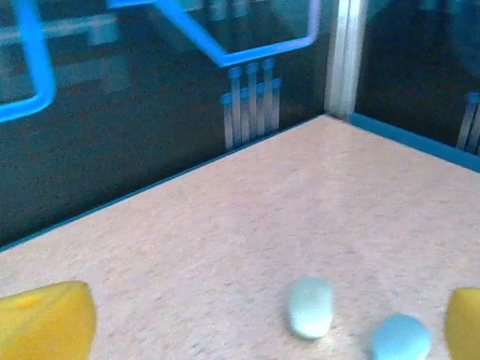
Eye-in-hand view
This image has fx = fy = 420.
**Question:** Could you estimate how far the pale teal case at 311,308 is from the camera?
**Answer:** 38.1 cm

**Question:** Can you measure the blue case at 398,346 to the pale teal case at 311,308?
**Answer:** 7.9 cm

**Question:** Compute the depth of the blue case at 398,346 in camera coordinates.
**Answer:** 34.5 cm

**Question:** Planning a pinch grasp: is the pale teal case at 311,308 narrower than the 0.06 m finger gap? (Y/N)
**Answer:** Y

